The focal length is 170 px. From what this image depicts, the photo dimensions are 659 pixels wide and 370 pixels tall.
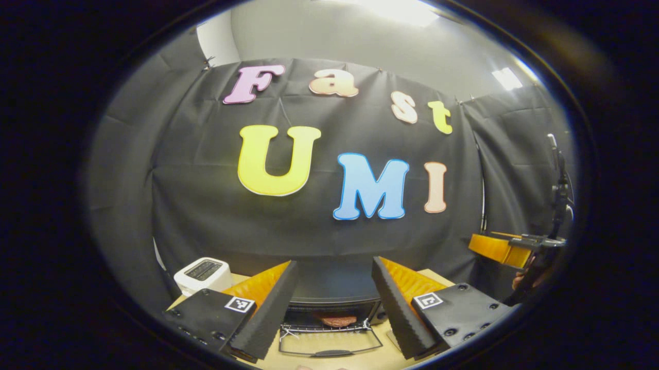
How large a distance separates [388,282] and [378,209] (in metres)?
0.65

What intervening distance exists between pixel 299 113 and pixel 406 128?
0.55m

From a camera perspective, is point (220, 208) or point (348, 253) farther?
point (348, 253)

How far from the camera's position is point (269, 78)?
0.66 meters

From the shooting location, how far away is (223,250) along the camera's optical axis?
577 mm

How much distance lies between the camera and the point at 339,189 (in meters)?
0.69

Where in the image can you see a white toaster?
(202, 273)

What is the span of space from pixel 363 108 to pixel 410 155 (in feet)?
1.18

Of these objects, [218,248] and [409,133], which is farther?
[409,133]

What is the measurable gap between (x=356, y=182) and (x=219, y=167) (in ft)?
1.99

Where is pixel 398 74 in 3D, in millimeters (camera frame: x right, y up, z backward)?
(456, 849, -761)

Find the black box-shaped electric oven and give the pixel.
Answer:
(329, 293)

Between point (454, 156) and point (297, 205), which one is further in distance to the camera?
point (454, 156)

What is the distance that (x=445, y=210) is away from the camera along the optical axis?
76.7cm

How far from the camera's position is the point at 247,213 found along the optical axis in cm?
60.9

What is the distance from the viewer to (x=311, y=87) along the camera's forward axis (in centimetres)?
68.8

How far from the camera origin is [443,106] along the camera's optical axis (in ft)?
2.58

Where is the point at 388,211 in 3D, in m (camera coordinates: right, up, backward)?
(0.272, -0.121, -0.717)

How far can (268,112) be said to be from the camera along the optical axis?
25.52 inches
